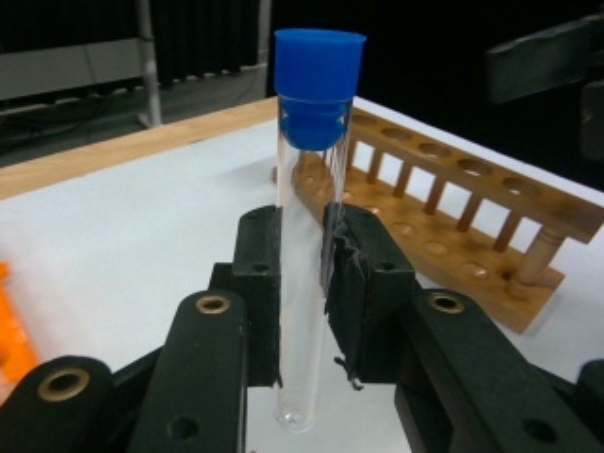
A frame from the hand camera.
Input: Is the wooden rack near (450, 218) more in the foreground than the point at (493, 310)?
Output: No
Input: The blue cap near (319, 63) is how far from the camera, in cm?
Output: 6.3 centimeters
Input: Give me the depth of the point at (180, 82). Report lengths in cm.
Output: 226.5 centimeters
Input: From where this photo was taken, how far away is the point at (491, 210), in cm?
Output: 39.3 centimeters
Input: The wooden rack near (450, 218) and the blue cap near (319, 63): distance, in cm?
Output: 31.5 centimeters
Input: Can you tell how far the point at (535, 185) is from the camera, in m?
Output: 0.262 meters
